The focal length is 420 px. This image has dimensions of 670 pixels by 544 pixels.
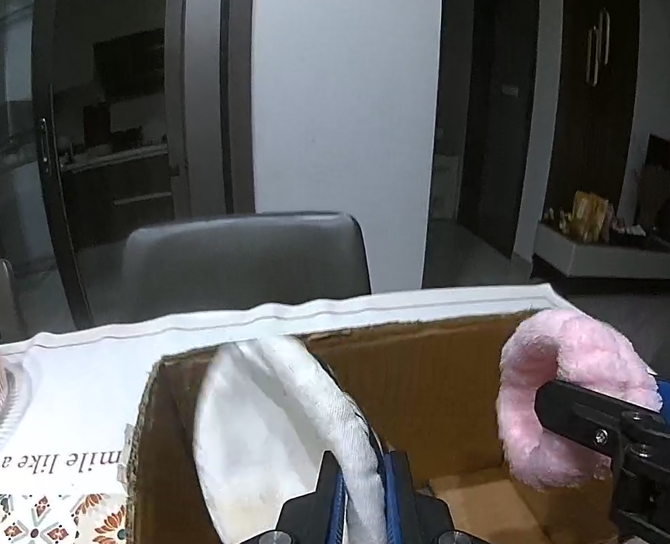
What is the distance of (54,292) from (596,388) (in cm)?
184.5

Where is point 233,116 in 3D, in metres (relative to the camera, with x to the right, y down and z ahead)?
(-0.316, -0.495, 1.207)

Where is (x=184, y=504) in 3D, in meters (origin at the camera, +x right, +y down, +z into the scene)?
(-0.072, 0.102, 0.158)

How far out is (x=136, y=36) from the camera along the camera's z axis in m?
2.699

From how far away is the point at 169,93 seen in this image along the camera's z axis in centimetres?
135.7

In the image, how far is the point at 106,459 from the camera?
0.993 ft

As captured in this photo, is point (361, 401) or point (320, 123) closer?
point (361, 401)

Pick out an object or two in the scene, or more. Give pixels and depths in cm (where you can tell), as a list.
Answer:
- pot holder [261, 440]
- open cardboard box [437, 386]: 23.1 cm
- towel [605, 358]: 11.7 cm

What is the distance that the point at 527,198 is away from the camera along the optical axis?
2.526 metres

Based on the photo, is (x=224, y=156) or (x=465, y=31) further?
(x=465, y=31)

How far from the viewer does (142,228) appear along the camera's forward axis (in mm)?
577

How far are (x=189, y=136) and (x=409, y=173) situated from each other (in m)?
0.776

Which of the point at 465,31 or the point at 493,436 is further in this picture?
the point at 465,31

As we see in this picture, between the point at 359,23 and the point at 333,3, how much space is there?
0.104 meters

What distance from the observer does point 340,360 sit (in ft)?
0.681

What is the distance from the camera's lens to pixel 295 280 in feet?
1.912

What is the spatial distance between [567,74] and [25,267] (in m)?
2.976

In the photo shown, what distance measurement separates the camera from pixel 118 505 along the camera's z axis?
0.849ft
